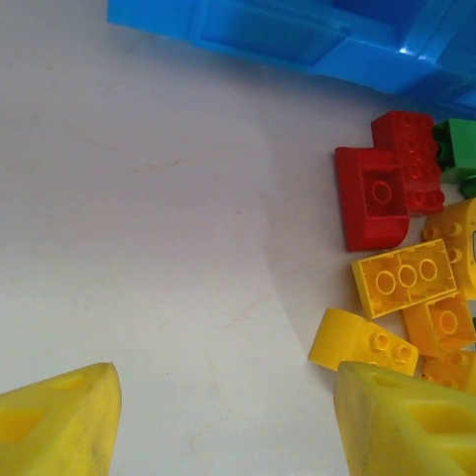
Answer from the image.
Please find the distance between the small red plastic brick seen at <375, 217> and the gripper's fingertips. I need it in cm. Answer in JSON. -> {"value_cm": 15.5}
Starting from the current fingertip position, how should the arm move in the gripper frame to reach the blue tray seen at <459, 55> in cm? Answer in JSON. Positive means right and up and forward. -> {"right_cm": 12.6, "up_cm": 7.1, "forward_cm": 16.2}
